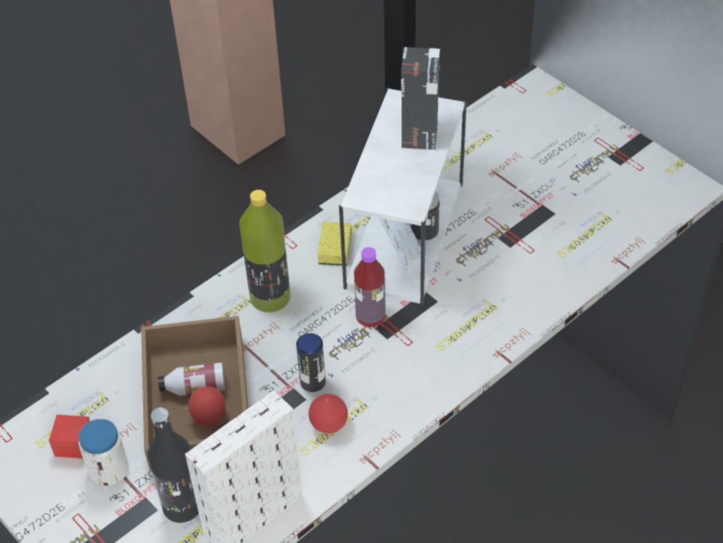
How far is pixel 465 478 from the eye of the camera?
356.0cm

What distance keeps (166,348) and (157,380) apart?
0.080 m

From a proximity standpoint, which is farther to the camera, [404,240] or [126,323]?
[126,323]

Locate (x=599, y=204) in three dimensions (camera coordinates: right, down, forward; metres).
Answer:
(0.539, -0.153, 2.957)

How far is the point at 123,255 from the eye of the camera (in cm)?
412.0

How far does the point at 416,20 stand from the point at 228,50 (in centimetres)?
106.0

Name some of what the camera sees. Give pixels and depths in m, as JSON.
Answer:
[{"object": "sponge", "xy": [332, 243], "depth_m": 2.850}, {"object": "can", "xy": [311, 362], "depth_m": 2.557}]

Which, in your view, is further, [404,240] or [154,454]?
[404,240]

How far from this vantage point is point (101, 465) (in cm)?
244.7

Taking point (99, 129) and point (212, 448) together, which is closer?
point (212, 448)

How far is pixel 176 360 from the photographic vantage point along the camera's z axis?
2.694 m

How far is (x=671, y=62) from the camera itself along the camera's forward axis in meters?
2.896

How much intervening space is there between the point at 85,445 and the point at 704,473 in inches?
72.71

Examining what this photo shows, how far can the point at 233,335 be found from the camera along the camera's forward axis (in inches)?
106.71

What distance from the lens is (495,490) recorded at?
353.3 centimetres

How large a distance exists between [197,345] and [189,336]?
0.033 metres

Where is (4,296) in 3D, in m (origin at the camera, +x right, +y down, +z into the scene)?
(-1.100, 0.075, 4.023)

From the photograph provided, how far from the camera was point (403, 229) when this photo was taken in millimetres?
2854
